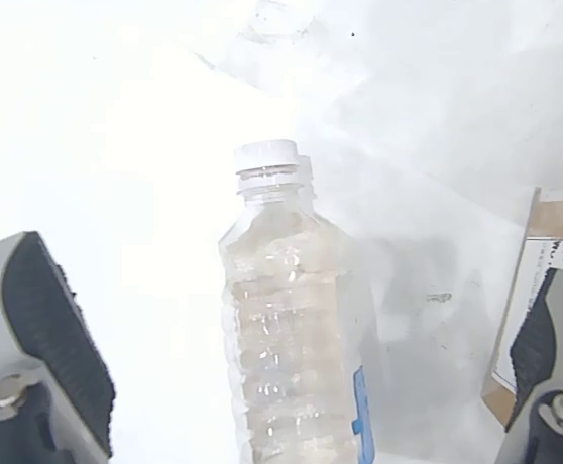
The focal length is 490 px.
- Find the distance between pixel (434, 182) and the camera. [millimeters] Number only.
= 254
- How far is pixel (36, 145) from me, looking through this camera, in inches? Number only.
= 10.7
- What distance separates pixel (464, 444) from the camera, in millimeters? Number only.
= 261
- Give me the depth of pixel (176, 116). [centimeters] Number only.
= 26.4
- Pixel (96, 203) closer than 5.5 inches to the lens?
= no
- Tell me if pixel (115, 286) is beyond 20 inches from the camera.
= no
